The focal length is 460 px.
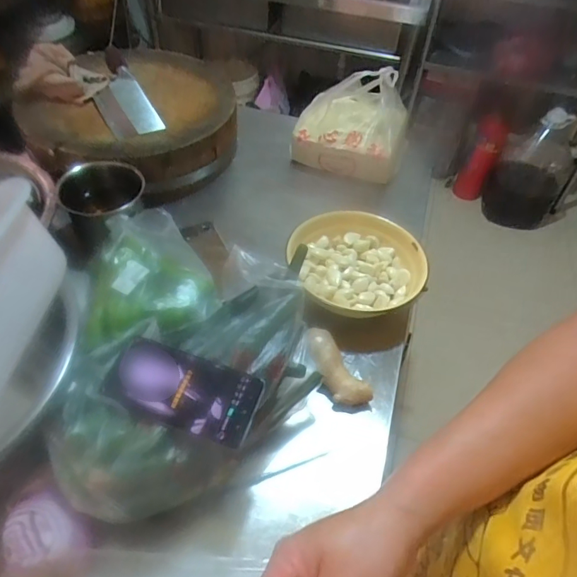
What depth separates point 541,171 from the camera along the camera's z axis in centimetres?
178.9

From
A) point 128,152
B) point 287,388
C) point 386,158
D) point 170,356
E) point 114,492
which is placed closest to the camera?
point 114,492

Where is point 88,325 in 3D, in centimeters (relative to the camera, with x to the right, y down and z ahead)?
(-25.8, 4.8, 59.4)

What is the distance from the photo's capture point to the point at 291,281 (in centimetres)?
55.4

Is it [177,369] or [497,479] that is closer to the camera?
[497,479]

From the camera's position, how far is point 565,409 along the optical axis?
319mm

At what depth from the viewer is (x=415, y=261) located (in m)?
0.701

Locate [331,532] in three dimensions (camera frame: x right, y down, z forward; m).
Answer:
(0.027, 0.150, 0.290)

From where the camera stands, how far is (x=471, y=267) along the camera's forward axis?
1780 mm

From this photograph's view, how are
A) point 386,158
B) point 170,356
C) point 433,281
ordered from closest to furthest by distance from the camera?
point 170,356 → point 386,158 → point 433,281

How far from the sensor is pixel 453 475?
1.004ft

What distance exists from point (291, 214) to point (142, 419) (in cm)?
64.8

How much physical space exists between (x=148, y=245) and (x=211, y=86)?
0.423m

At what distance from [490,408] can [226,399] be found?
0.792 feet

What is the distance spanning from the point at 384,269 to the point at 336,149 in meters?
0.299

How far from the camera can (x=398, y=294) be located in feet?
2.269

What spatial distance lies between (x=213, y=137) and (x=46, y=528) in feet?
2.136

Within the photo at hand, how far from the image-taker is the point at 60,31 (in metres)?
2.018

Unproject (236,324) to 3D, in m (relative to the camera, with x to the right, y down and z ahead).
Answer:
(-0.059, 0.041, 0.522)

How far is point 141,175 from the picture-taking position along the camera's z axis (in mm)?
757

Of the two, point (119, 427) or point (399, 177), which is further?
point (399, 177)

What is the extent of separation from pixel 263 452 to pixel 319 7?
5.641 ft

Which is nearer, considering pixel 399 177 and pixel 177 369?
pixel 177 369
